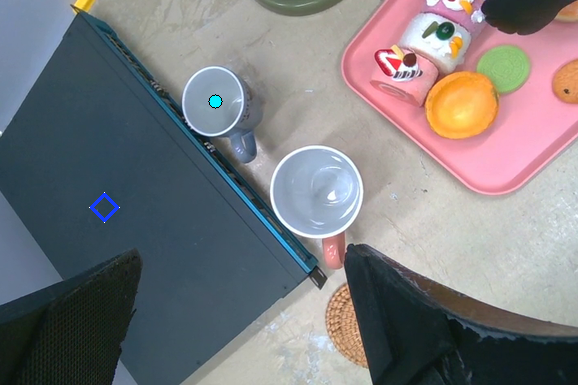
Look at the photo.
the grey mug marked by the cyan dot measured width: 84 mm
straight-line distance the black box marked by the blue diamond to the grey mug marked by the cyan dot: 222 mm
